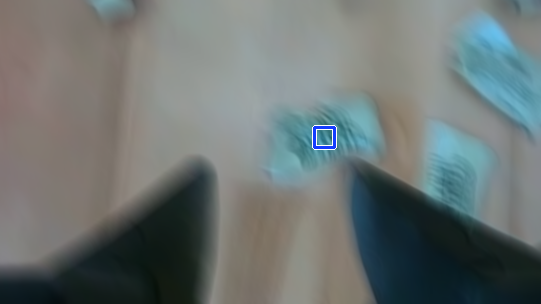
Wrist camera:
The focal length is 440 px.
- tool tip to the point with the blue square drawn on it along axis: 8.3 centimetres
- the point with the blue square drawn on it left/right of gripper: right
